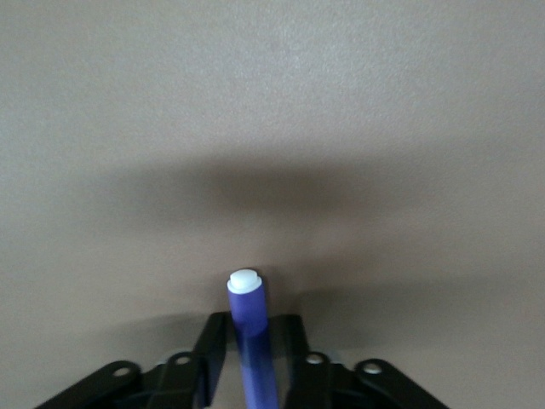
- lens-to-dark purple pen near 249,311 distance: 13.5 centimeters
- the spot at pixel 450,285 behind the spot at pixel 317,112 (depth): 2.1 centimeters
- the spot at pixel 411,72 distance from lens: 11.8 centimeters
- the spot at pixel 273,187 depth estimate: 13.0 centimeters
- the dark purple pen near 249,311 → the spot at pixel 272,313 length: 1.6 centimeters
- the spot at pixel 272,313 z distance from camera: 14.8 centimeters
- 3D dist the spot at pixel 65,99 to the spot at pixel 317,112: 9.5 centimeters
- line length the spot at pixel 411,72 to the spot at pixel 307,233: 7.1 centimeters
